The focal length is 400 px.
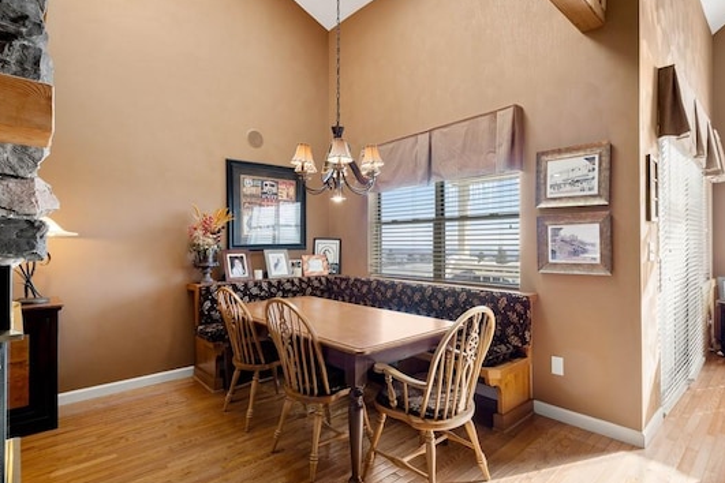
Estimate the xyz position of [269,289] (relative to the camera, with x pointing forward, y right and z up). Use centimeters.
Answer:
(408, -91, -48)

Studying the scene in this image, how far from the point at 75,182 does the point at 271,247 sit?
1.76 m

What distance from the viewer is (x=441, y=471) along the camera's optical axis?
2.19 m

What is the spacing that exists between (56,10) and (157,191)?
1.53 metres

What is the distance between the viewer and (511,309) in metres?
2.91

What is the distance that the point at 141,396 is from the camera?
341 cm

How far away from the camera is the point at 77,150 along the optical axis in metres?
3.36

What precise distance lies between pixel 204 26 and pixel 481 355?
3.94 metres

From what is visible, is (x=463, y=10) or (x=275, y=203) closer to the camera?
(x=463, y=10)

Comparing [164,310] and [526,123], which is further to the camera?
[164,310]

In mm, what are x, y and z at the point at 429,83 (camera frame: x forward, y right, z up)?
(3727, 635, 1477)

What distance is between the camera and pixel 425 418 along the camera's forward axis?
1.92 metres

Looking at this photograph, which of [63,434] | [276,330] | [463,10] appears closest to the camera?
[276,330]

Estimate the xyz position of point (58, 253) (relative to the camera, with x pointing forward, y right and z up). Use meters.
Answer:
(3.28, -2.37, -0.09)

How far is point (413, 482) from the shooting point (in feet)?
6.97

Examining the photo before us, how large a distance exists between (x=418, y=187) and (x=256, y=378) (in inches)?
90.4

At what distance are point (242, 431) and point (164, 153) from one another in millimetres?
2523

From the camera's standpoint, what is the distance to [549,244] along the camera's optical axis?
2813mm

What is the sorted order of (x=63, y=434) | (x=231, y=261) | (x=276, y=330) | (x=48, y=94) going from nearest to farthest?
(x=48, y=94)
(x=276, y=330)
(x=63, y=434)
(x=231, y=261)

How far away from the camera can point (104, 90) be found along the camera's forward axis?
347cm

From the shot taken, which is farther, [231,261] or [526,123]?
[231,261]

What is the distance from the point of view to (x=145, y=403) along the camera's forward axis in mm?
3268

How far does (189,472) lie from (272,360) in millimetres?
902
